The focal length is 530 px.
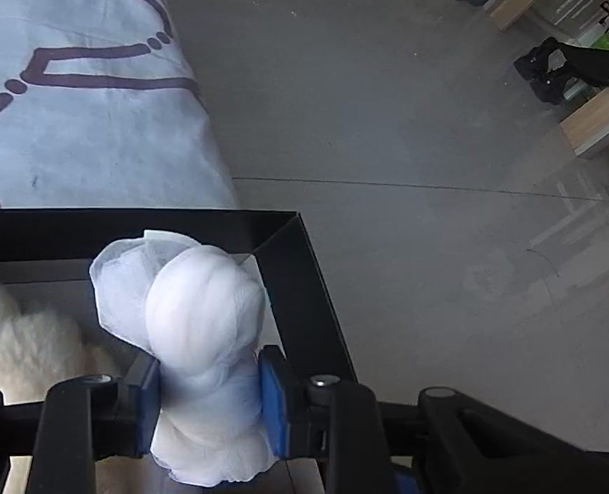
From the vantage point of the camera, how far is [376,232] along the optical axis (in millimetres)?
703

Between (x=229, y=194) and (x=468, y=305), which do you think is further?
(x=468, y=305)

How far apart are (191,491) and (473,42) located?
59.04 inches

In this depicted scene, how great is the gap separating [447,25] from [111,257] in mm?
1437

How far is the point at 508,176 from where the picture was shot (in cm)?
107.9

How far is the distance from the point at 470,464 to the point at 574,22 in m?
2.86

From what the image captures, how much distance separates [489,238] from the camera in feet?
2.92

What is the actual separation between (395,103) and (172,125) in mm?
657

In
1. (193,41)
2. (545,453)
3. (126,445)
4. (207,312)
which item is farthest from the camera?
(193,41)

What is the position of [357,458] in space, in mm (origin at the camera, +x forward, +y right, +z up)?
(76, 9, -32)

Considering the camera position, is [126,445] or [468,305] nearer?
[126,445]

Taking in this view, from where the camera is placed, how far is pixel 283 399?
113 millimetres

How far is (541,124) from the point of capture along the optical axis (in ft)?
4.69

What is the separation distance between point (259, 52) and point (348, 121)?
0.17m

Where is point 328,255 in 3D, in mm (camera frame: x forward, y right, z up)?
(627, 29, -11)

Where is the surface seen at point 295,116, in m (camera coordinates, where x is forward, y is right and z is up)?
(0.717, -0.010, 0.180)

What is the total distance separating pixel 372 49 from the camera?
97.8 cm

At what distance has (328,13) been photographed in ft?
3.11

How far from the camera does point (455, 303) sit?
74.3cm

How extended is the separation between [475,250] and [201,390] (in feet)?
2.55

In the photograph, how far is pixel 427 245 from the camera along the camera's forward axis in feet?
2.50

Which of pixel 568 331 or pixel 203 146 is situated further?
pixel 568 331

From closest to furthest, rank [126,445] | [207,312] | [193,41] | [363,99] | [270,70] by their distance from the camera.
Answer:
[126,445]
[207,312]
[193,41]
[270,70]
[363,99]
